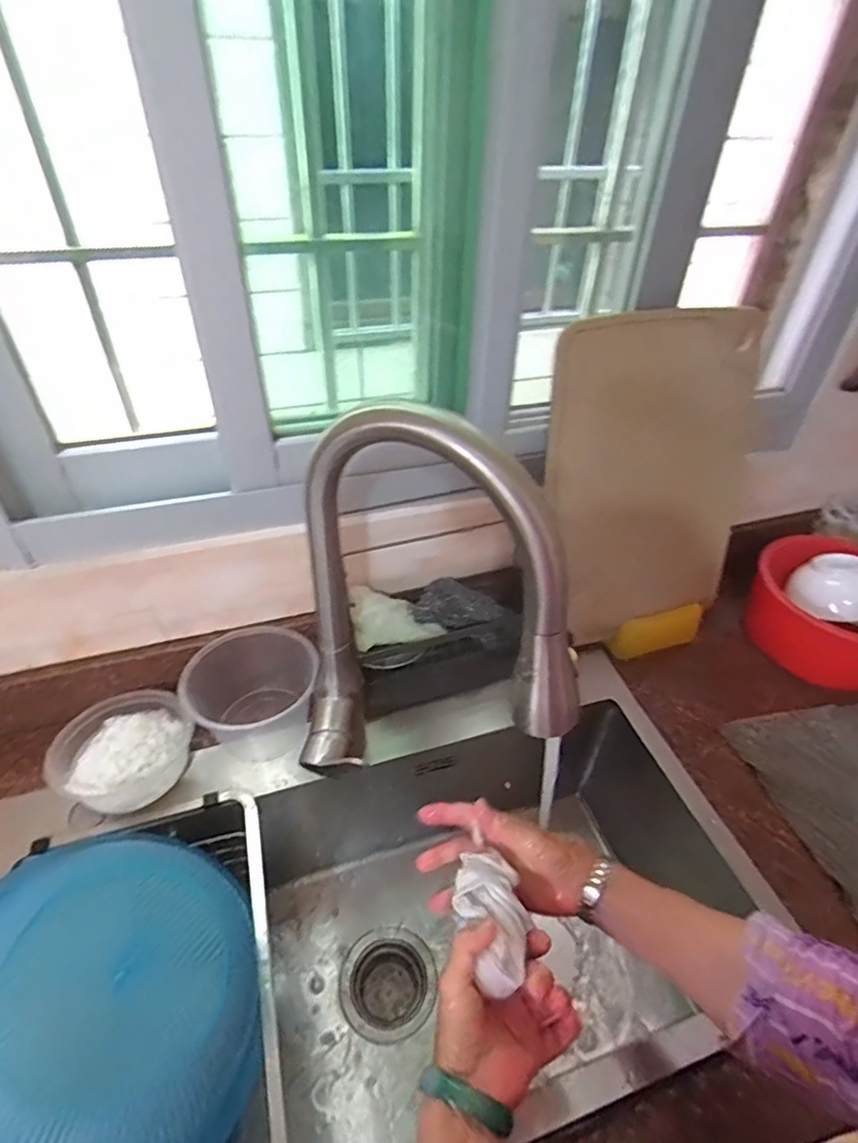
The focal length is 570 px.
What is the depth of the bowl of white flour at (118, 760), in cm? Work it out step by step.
Opposite edges: (45, 756), (191, 756)
True size ≈ 15.3 cm
Apparent size = 191 - 45 = 146 px
Depth = focal length * true size / apparent size = 570 * 15.3 / 146 = 59.7 cm
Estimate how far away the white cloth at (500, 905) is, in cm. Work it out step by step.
Opposite edges: (466, 852), (513, 995)
True size ≈ 11.7 cm
Apparent size = sqrt((513 - 466)^2 + (995 - 852)^2) = 151 px
Depth = focal length * true size / apparent size = 570 * 11.7 / 151 = 44.2 cm
